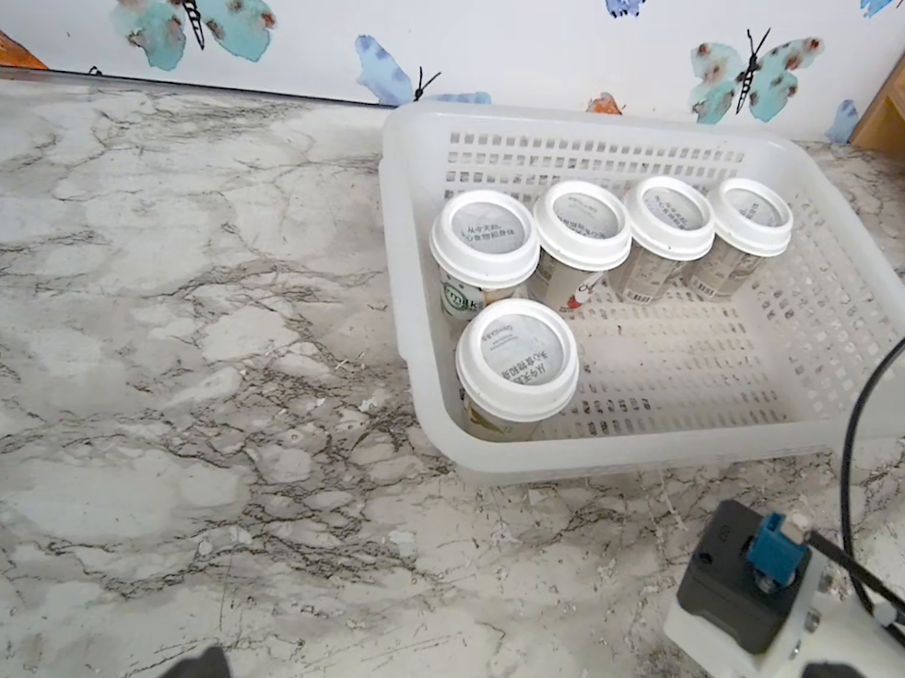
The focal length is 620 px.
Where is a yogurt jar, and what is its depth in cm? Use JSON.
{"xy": [517, 368], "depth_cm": 33.7}
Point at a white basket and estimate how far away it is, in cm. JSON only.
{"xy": [733, 380], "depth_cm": 48.3}
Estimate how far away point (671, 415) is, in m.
0.448
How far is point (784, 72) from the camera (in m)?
0.681
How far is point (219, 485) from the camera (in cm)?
35.1
